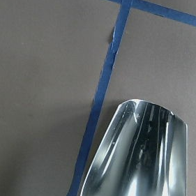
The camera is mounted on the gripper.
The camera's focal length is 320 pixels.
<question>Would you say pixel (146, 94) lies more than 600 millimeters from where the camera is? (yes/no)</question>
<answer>No</answer>
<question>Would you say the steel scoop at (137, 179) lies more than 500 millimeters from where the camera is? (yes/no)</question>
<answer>No</answer>
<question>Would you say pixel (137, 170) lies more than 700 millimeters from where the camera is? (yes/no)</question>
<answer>No</answer>
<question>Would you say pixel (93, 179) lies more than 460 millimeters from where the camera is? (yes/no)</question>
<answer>No</answer>
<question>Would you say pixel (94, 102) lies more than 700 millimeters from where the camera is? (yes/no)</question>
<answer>No</answer>
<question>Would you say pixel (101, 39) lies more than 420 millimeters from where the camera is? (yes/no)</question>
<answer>No</answer>
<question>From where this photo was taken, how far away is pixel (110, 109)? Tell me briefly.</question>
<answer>The range from the camera to pixel (110, 109) is 330 millimeters.</answer>
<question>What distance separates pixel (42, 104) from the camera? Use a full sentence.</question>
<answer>The distance from the camera to pixel (42, 104) comes out to 323 millimeters.</answer>
